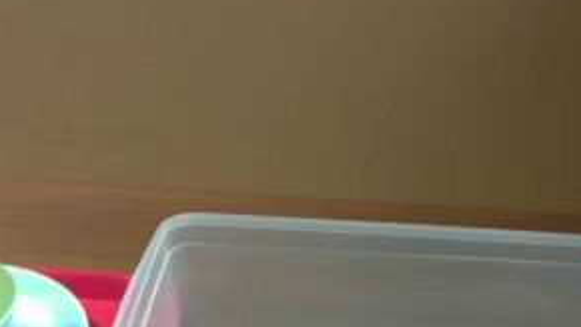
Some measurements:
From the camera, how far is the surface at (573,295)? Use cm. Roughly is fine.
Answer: That's 35cm.
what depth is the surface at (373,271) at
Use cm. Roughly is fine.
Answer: Somewhere near 35cm.
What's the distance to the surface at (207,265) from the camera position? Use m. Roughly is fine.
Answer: About 0.34m.
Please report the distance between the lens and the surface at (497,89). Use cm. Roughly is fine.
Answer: Estimated at 59cm.
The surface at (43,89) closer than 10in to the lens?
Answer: no
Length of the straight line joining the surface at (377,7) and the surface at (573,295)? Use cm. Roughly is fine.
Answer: Looks like 31cm.
